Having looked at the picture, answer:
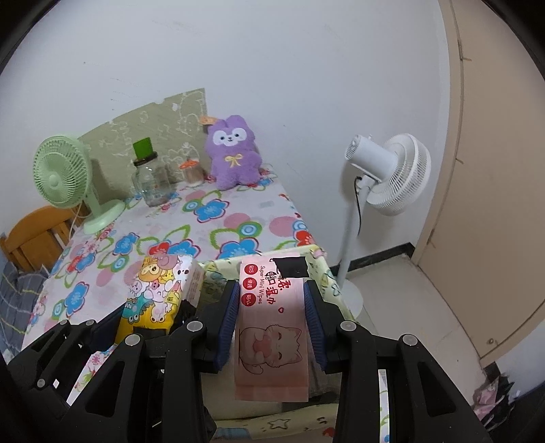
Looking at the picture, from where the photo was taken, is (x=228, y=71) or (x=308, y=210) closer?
(x=228, y=71)

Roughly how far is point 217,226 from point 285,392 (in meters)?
0.354

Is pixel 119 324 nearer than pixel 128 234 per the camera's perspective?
Yes

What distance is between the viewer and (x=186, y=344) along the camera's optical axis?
0.065m

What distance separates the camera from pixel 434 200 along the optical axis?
2.825 feet

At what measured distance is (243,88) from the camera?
506 millimetres

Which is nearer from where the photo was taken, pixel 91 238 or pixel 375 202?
pixel 91 238

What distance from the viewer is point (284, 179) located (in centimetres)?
71.8

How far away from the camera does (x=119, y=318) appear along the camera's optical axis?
107 millimetres

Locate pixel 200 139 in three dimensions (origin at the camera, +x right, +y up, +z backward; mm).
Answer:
(-214, 289, -574)

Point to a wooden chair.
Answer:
(37,232)

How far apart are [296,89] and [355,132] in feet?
0.877

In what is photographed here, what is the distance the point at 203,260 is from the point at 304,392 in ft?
0.935

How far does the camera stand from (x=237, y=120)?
0.535 metres

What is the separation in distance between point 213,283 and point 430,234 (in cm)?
122.9

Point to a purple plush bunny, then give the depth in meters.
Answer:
[233, 157], 0.503 meters

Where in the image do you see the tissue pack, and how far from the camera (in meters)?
(157,293), 0.117 meters

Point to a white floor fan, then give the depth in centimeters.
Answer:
(388, 177), 55.2 centimeters

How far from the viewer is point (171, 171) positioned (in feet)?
1.995

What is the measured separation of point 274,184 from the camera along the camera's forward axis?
530 mm

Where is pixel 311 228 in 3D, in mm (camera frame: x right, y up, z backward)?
(173, 24, -876)
